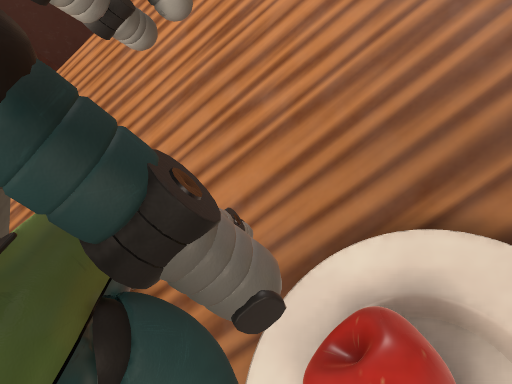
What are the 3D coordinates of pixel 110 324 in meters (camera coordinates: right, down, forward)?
(-0.031, 0.028, 0.091)

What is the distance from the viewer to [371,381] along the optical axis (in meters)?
0.253

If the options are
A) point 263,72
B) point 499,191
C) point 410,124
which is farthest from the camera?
point 263,72

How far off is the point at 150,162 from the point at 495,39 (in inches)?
16.95

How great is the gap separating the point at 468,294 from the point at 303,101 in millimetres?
284

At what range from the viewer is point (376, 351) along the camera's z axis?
0.263m

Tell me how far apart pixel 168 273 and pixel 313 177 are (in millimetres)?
386

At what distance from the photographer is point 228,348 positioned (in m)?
0.417

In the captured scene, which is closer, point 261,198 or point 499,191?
point 499,191

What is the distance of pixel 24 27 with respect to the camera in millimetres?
2615

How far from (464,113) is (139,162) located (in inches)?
15.14

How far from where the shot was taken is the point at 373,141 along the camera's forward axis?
426 mm

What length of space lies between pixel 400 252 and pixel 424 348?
9.1 centimetres

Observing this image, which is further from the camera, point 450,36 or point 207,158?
point 207,158

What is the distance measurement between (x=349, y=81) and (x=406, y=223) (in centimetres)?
18.6

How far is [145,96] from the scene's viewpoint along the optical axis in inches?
28.40

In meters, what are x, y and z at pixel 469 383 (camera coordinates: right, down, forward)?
(0.144, 0.129, 0.292)

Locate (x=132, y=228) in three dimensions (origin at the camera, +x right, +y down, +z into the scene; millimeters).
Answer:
(-18, 5, 65)

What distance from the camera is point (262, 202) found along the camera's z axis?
47.3 centimetres

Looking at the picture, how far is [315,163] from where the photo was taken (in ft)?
1.494

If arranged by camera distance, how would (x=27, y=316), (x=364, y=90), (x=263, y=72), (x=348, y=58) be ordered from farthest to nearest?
(x=263, y=72), (x=348, y=58), (x=364, y=90), (x=27, y=316)

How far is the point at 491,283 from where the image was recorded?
0.980ft
